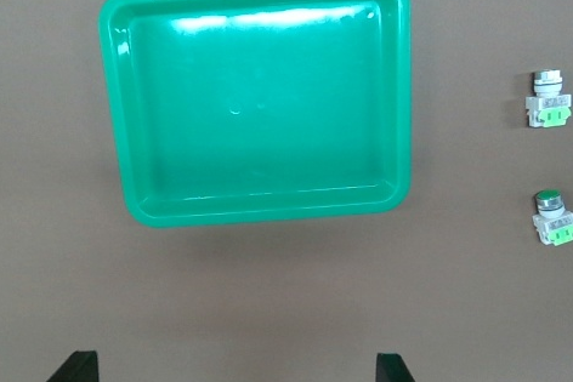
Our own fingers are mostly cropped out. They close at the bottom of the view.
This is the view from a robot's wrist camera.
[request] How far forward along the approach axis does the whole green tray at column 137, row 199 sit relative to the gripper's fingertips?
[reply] ~38.8 cm
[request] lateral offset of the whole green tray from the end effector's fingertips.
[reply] 14.3 cm to the left
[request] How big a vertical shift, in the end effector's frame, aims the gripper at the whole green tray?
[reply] 1.2 cm up
